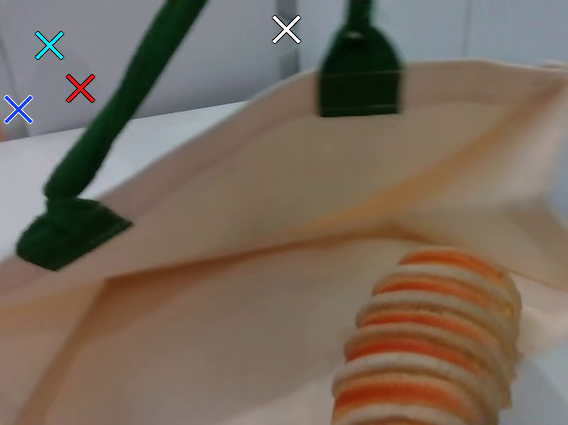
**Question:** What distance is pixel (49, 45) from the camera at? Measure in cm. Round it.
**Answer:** 66

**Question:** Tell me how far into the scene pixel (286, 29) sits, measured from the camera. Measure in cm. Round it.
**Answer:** 75

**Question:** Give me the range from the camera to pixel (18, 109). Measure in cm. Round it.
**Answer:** 68

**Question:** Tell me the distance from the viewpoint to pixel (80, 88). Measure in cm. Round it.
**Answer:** 70

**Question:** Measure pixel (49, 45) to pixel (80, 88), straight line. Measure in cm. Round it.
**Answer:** 6

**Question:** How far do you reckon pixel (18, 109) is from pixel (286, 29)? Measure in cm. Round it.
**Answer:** 37

